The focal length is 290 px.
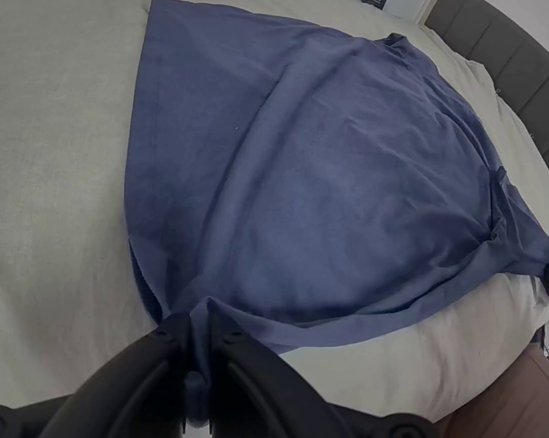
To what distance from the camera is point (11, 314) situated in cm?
10.1

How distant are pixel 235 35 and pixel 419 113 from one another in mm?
278

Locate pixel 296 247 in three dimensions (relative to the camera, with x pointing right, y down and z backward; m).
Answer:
(0.015, 0.020, -0.194)

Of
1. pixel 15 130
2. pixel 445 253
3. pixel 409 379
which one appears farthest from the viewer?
pixel 445 253

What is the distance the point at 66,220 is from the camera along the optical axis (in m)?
0.138

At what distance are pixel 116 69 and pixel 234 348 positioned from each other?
0.842 feet

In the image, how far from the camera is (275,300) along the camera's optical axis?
17.4 centimetres

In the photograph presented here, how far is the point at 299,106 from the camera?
26.8 centimetres

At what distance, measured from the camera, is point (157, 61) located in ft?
0.761

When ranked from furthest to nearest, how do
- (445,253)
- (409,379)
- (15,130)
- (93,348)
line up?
(445,253) → (409,379) → (15,130) → (93,348)

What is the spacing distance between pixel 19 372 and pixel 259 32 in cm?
41.6

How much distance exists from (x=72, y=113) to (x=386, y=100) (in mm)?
371

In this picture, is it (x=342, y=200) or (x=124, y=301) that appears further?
(x=342, y=200)

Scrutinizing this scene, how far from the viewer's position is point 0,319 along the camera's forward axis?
9.7 cm

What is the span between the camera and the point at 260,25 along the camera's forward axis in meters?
0.335

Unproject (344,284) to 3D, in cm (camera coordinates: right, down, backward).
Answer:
(5.0, 4.6, -19.8)

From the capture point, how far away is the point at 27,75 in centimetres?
16.9

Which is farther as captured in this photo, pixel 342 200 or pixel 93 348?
pixel 342 200

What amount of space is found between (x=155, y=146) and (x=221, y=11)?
28.3 cm

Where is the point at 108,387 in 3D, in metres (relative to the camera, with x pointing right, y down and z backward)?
(-0.039, 0.044, -0.056)

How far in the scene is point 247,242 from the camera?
182mm

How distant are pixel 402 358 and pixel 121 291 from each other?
202 mm

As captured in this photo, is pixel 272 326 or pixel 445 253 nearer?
pixel 272 326
